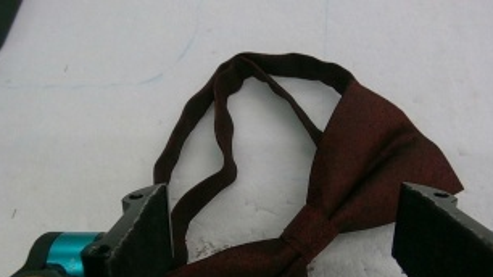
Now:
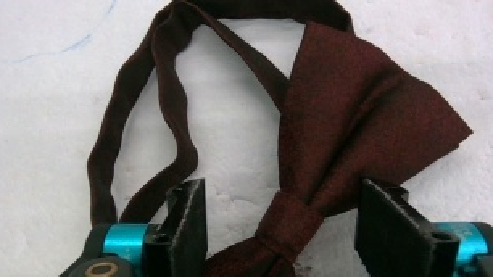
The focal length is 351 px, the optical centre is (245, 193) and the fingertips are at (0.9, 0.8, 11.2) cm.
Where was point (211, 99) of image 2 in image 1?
[252, 131]
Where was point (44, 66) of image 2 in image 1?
[123, 93]
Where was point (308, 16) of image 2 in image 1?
[332, 80]
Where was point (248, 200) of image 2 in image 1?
[270, 211]
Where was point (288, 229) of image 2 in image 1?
[310, 236]
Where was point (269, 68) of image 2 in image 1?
[302, 113]
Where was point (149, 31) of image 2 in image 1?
[213, 76]
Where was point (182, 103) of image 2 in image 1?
[230, 131]
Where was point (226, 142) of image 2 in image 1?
[258, 165]
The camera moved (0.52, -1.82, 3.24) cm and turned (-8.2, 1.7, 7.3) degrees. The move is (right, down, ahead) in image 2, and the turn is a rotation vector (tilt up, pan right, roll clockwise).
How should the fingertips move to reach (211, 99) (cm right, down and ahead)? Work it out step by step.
In image 1: (252, 131)
Lens distortion: small
Without the rotation = (252, 131) rotated by (8.2, -1.7, -7.3) degrees = (230, 78)
Disparity in y = 78 - 99 = -21 px
Pixels from centre = 78 - 193 = -115 px
Depth = (focal length × move down - pixels from centre × move ahead) / disparity = (351 × (-1.82) - (-115) × 3.24) / (-21) = (-638.82 - (-372.6)) / (-21) = -266.22 / (-21) = 12.7 cm
Right of the camera = (x - centre x) × depth / focal length = (211 - 245) × 12.7 / 351 = -1.2 cm
Down from the camera = (y - centre y) × depth / focal length = (99 - 193) × 12.7 / 351 = -3.4 cm
Offset = (right, down, depth) - fingertips = (-1.2, -3.4, 12.7) - (0.9, 0.8, 11.2) = (-2.1, -4.2, 1.5) cm
Between the fingers? no
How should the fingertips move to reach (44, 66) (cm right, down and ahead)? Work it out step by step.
In image 1: (123, 93)
Lens distortion: small
Without the rotation = (123, 93) rotated by (8.2, -1.7, -7.3) degrees = (89, 53)
Disparity in x = 89 - 44 = 45 px
Pixels from centre = 89 - 245 = -156 px
Depth = (focal length × move right - pixels from centre × move ahead) / disparity = (351 × 0.52 - (-156) × 3.24) / 45 = (182.52 - (-505.44)) / 45 = 687.96 / 45 = 15.3 cm
Right of the camera ≈ -8.9 cm
Down from the camera ≈ -5.6 cm
Offset = (right, down, depth) - fingertips = (-8.9, -5.6, 15.3) - (0.9, 0.8, 11.2) = (-9.8, -6.4, 4.1) cm
Between the fingers? no
